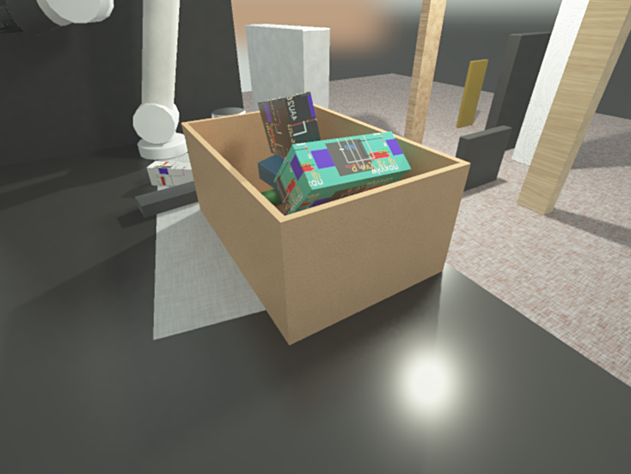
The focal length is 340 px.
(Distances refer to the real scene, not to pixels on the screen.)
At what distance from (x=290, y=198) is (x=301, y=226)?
13.6 centimetres

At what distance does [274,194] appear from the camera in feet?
2.148

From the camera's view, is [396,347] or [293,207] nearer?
[396,347]

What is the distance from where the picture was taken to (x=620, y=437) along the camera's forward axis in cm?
32.0

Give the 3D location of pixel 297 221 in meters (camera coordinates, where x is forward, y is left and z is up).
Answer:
(0.319, 0.016, 0.015)

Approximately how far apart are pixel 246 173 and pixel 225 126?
3.97 inches

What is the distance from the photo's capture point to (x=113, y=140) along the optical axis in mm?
972

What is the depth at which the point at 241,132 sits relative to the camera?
2.073 feet

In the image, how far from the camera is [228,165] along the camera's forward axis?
1.377ft

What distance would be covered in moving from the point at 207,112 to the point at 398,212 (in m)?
0.884

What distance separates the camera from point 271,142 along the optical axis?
1.964ft

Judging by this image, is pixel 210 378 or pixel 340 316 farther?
pixel 340 316

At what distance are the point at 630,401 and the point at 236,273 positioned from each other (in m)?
0.476

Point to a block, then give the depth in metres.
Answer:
(167, 199), 0.657 metres

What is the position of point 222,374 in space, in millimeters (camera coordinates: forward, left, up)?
(374, 102, -149)

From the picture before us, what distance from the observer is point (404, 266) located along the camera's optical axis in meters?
0.453

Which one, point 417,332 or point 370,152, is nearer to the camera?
point 417,332

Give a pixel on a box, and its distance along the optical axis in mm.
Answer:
(289, 122), 454 mm

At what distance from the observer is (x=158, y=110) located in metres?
0.834
